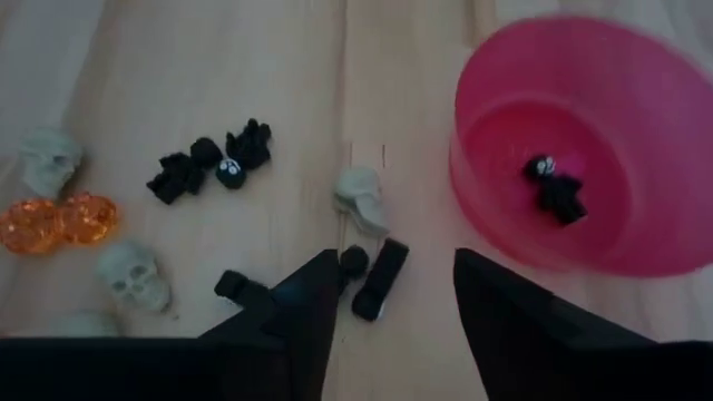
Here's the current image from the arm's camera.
If the whitish skull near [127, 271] must leave the photo by the nearest side, which way does it travel, right or left?
a. left
b. right
a
If this image were projected onto a see-through screen, is the whitish skull on the left or right for viewers behind the screen?
a. right
b. left
a
